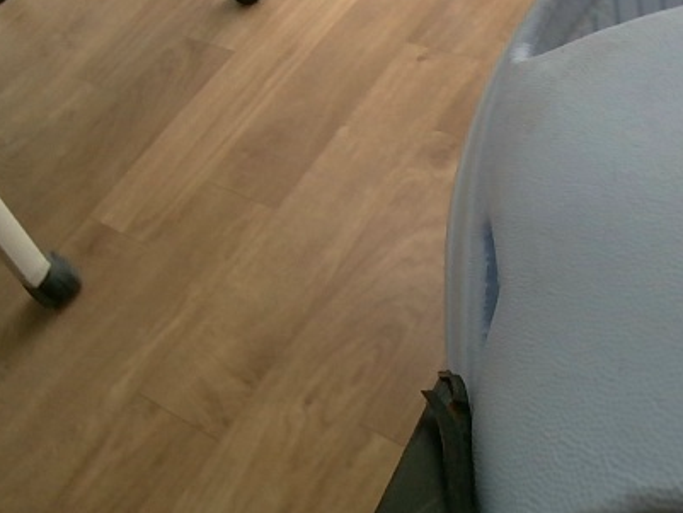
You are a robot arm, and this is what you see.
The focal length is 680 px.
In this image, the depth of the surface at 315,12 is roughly 918 millimeters.
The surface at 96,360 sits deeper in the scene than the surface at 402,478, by 650 millimeters.
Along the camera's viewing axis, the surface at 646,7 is 119 millimeters out.
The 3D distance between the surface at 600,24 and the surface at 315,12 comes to 853 millimeters.
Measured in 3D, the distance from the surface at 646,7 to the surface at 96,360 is 690 millimeters.
